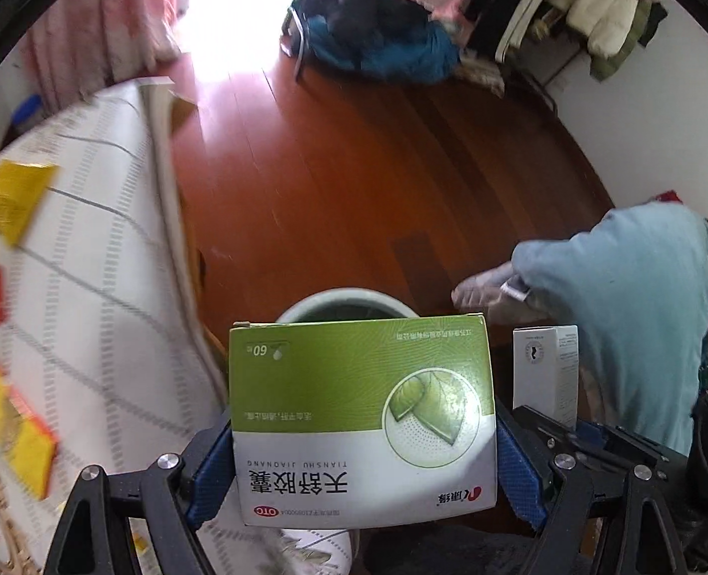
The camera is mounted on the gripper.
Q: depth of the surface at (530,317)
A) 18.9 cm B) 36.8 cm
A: B)
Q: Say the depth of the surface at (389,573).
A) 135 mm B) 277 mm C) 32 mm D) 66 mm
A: B)
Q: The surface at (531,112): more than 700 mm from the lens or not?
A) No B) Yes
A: B)
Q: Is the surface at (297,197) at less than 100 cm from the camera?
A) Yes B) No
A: A)
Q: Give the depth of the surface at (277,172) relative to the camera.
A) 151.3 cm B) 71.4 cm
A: B)
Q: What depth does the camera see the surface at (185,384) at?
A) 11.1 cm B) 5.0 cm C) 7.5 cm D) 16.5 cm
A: D)
